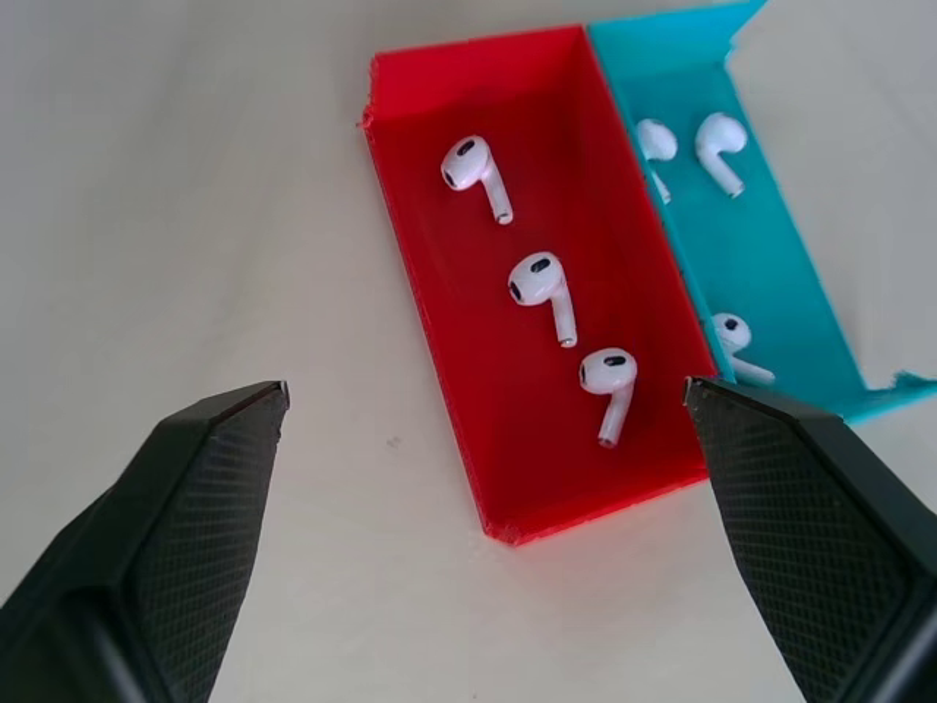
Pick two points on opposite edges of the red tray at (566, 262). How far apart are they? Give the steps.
Real size ≈ 9.9 cm
Endpoints: (419, 308), (664, 233)
Size in pixels = √((664 − 419)² + (308 − 233)²) = 256 px
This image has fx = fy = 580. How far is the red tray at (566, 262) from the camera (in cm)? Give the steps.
Depth = focal length × real size / size in pixels = 580 × 9.9 / 256 = 22.4 cm
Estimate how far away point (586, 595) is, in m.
0.212
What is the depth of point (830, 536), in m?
0.065
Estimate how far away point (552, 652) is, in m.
0.207
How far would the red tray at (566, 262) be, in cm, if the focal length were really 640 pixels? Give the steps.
Depth = focal length × real size / size in pixels = 640 × 9.9 / 256 = 24.8 cm
